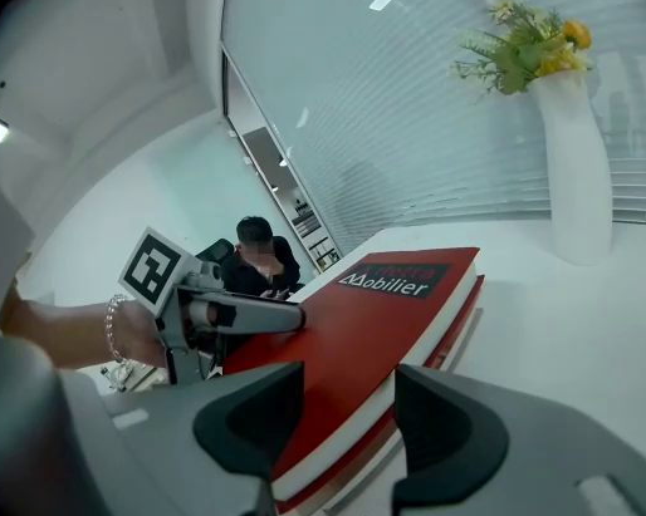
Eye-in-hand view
red book visible? Answer yes or no. Answer: yes
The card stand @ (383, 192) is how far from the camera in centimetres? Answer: not in frame
